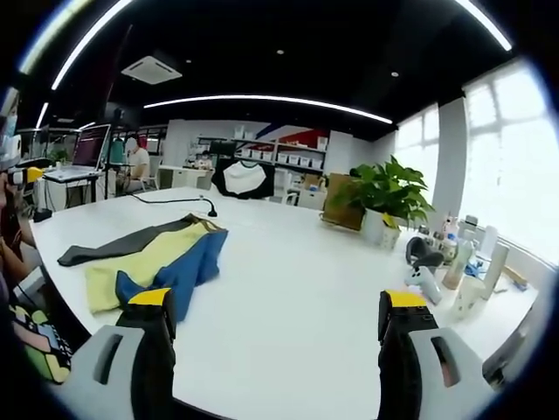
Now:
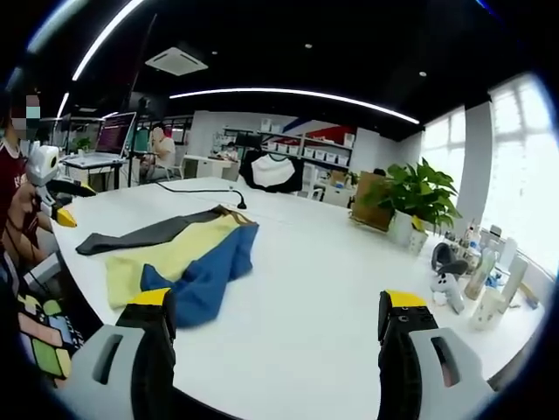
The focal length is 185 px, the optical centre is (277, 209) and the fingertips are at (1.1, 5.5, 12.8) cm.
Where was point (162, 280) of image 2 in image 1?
[135, 286]
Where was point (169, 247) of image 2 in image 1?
[141, 255]
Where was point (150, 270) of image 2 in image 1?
[123, 278]
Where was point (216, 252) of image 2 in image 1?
[184, 258]
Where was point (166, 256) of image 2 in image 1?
[138, 264]
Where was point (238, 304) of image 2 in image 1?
[208, 307]
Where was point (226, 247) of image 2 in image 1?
[194, 253]
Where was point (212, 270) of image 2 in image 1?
[180, 276]
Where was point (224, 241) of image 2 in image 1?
[193, 248]
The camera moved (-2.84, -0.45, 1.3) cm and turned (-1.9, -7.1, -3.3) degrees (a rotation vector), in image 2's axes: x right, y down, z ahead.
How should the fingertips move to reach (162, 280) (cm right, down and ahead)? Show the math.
Same point in image 1: (135, 286)
Lens distortion: too large to triangulate
Depth by eye ≈ 19.8 cm
Right of the camera ≈ -15.4 cm
Down from the camera ≈ 9.5 cm
From the fingertips = (right, down, depth) − fingertips = (-15.4, 9.5, 19.8) − (1.1, 5.5, 12.8) = (-16.5, 4.0, 7.0) cm
Is that point where the fingertips would close? no
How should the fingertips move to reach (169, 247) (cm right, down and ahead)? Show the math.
Same point in image 1: (141, 255)
Lens distortion: too large to triangulate
Depth by eye ≈ 28.5 cm
Right of the camera ≈ -19.3 cm
Down from the camera ≈ 6.7 cm
From the fingertips = (right, down, depth) − fingertips = (-19.3, 6.7, 28.5) − (1.1, 5.5, 12.8) = (-20.4, 1.2, 15.7) cm
Is that point where the fingertips would close? no
